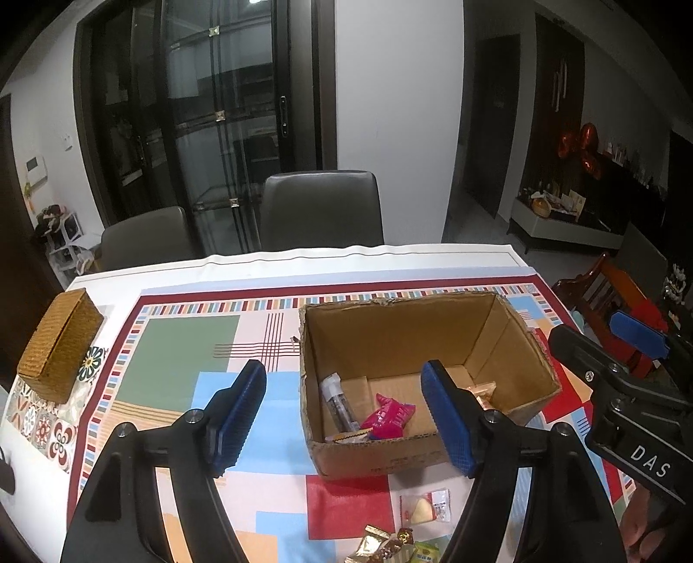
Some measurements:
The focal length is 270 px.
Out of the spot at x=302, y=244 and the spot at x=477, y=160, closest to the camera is the spot at x=302, y=244.
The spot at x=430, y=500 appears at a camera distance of 22.4 centimeters.
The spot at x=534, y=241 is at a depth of 189.4 centimeters.
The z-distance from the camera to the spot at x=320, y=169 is 120.6 centimeters.
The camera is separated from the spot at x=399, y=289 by 51.0 centimeters.
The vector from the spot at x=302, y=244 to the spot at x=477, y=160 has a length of 291.5 centimeters.
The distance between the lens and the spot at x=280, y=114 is 103.1 centimeters.
